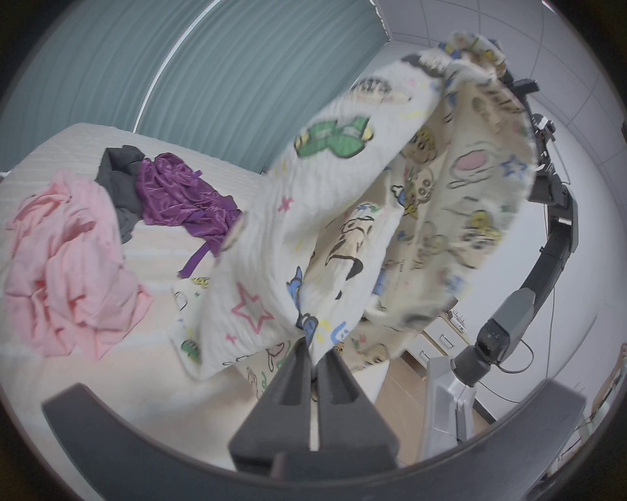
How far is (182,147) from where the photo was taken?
78.1cm

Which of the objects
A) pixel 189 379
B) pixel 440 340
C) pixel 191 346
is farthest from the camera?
pixel 440 340

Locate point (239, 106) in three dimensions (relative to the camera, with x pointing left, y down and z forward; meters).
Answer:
(0.589, -1.171, 1.048)

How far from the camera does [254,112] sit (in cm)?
116.9

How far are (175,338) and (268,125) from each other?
1778 mm

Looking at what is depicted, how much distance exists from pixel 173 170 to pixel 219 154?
1234mm

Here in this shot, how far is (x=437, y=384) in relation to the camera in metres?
0.233

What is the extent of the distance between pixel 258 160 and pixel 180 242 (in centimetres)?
161.0

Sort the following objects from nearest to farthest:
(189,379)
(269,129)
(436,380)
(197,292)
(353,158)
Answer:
(353,158), (189,379), (197,292), (436,380), (269,129)

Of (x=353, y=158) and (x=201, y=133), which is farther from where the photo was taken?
(x=201, y=133)

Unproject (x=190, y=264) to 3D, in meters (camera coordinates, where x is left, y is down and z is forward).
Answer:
(0.209, 0.023, 0.251)

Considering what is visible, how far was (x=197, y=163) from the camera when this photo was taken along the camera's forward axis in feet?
2.272

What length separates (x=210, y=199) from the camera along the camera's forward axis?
33.7cm

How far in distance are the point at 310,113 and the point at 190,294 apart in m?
2.044

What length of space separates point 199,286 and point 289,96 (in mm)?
1818

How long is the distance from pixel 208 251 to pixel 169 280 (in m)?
0.108

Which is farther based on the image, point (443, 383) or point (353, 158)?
point (443, 383)

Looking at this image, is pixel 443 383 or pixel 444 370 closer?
pixel 443 383

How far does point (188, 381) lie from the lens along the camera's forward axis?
124 mm

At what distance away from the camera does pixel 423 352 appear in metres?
0.973

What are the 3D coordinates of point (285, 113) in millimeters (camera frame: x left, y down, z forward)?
(263, -1342, 1355)

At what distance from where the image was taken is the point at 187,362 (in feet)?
0.459

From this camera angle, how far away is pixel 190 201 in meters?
0.315
